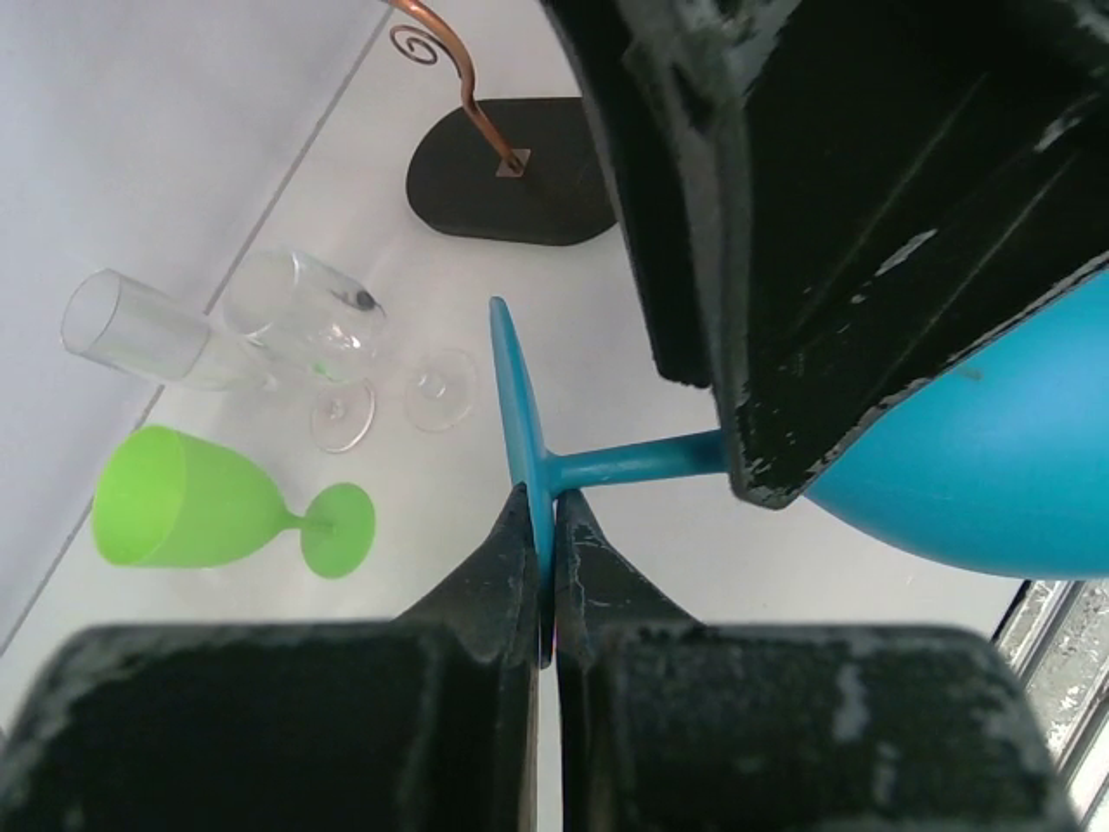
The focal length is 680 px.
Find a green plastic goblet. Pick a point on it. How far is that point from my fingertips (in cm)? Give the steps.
Where the fingertips would meet: pixel (549, 501), depth ≈ 14.9 cm
Green plastic goblet: pixel (182, 501), depth ≈ 37.2 cm
Ahead = object depth − fingertip depth = 37.2 − 14.9 = 22.3 cm
Right of the fingertips ≈ -20.7 cm
Down from the fingertips ≈ 2.8 cm
Total distance = √(ahead² + right² + down²) = √(22.3² + (-20.7)² + 2.8²) = 30.6 cm
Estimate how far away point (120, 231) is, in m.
0.624
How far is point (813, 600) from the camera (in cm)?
37.3
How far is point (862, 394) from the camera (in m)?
0.108
